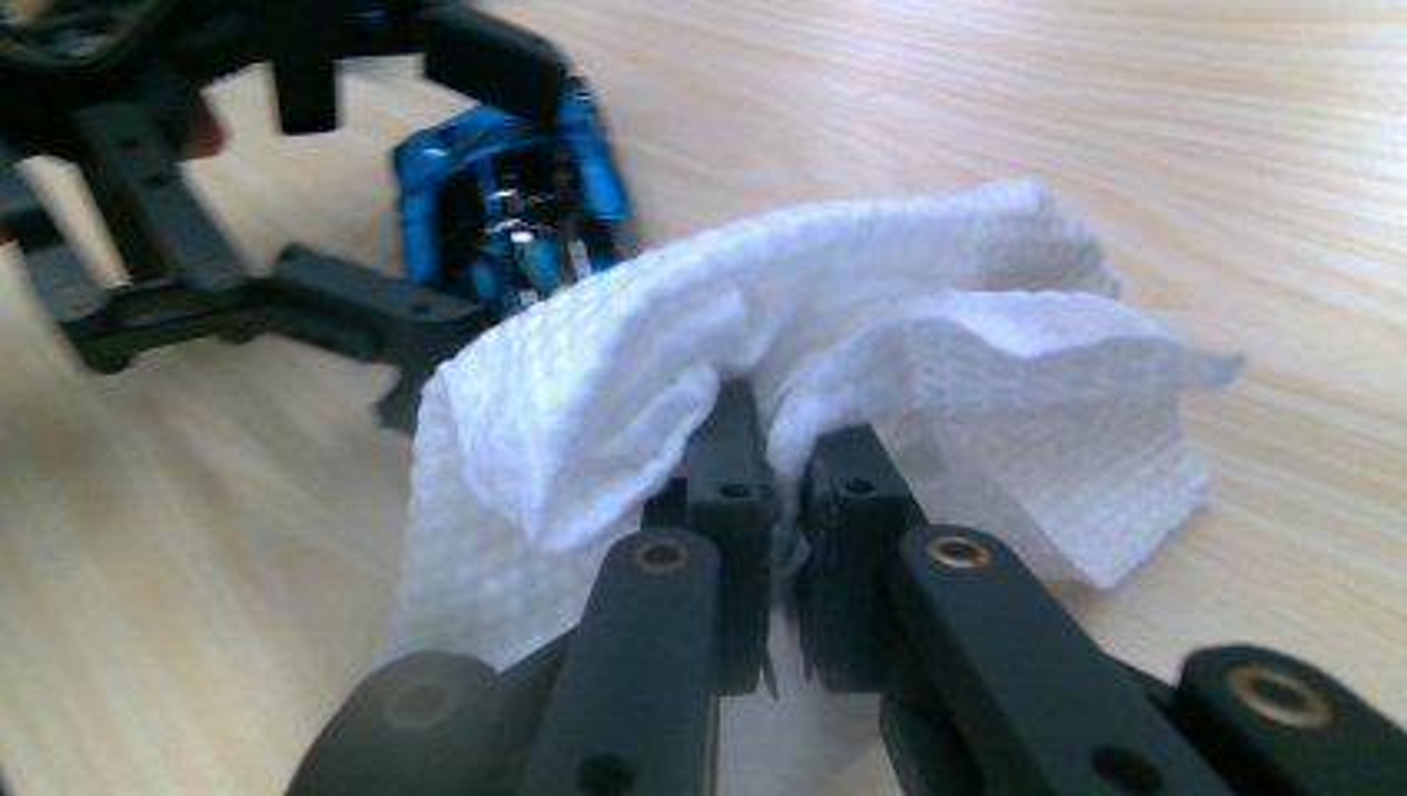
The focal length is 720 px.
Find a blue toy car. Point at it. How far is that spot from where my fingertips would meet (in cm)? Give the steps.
Where the fingertips would meet: at (759, 439), depth ≈ 11.2 cm
Blue toy car: at (516, 207), depth ≈ 17.9 cm
Ahead = object depth − fingertip depth = 17.9 − 11.2 = 6.7 cm
Right of the fingertips ≈ -5.5 cm
Down from the fingertips ≈ -5.4 cm
Total distance = √(ahead² + right² + down²) = √(6.7² + (-5.5)² + (-5.4)²) = 10.2 cm
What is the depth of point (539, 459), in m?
0.083
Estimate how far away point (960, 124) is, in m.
0.212
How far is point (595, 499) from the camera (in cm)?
8.5
